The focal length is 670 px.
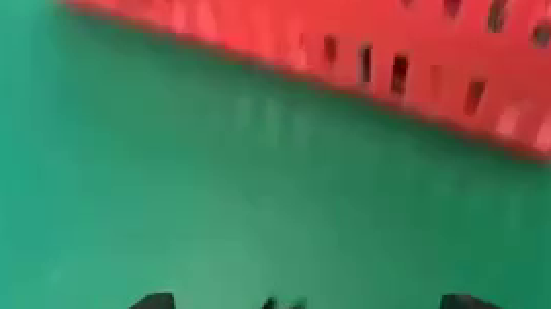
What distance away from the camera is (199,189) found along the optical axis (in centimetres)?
12.6

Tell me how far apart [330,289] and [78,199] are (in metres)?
0.051

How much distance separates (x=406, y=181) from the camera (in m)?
0.124

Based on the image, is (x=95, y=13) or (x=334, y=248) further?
(x=95, y=13)

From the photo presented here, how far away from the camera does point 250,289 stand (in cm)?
11.6

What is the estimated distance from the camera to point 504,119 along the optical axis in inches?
4.71

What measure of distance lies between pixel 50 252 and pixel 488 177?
8.3cm

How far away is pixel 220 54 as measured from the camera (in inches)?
5.54

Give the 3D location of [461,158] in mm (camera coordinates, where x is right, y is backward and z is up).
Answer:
(35, -125, -1)

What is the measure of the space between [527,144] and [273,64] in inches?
2.01

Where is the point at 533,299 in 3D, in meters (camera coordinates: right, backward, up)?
(0.043, -0.111, -0.024)

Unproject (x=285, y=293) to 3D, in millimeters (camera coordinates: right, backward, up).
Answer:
(2, -115, -24)

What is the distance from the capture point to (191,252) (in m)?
0.120

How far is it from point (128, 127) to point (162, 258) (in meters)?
0.030

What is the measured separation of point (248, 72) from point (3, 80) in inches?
2.10

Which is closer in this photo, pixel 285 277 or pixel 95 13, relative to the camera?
pixel 285 277

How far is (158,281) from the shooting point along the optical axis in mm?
118

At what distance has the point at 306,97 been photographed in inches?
5.29

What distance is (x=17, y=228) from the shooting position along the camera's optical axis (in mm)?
125

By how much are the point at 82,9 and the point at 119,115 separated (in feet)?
0.099

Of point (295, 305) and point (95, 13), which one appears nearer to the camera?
point (295, 305)
